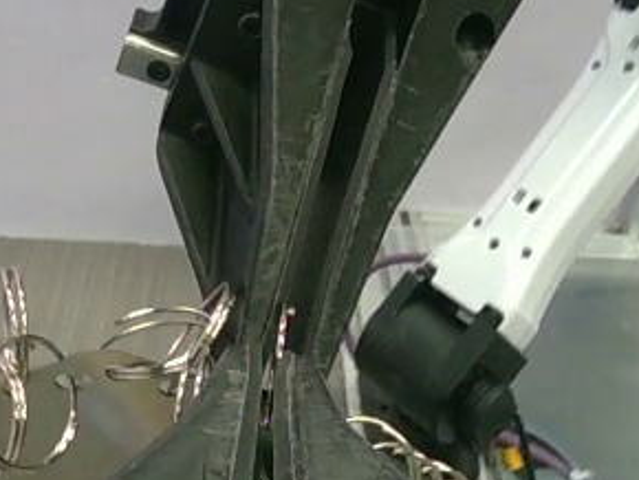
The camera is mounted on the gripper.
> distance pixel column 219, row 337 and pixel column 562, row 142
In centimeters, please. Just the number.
36.7
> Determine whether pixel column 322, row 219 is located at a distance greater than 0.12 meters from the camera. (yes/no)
yes
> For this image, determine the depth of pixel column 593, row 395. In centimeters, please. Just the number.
65.2
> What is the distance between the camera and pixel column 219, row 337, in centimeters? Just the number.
15.6
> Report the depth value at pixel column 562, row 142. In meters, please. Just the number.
0.483
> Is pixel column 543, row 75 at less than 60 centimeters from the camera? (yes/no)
no
